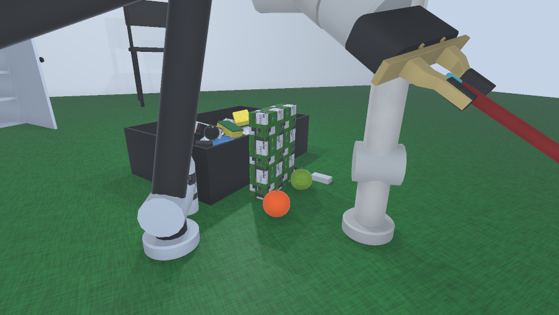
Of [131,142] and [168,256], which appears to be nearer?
[168,256]

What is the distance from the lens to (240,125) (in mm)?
1180

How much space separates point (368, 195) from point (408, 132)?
3.948 feet

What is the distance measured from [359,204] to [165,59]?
506 millimetres

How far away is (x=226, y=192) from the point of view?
0.837 meters

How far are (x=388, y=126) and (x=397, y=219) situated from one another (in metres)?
0.311

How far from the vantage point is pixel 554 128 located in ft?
6.000

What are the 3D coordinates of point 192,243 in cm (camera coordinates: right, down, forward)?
(-18.9, 18.6, 59.7)

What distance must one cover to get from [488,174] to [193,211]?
3.547 feet

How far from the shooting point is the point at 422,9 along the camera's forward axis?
258 millimetres

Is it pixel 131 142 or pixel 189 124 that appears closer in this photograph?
pixel 189 124

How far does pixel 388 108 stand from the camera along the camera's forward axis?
1.786 ft

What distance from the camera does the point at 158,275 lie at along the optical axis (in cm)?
53.5

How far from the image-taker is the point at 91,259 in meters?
0.575

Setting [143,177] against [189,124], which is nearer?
[189,124]

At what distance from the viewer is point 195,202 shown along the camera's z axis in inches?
29.36

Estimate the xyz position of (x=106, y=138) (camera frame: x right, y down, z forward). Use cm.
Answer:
(-87.9, -9.7, 139.9)

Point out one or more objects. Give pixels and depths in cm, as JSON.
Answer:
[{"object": "block", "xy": [321, 178], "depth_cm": 94.8}, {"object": "sponge", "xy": [230, 129], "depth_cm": 108.6}, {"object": "box", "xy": [271, 148], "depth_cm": 79.7}]
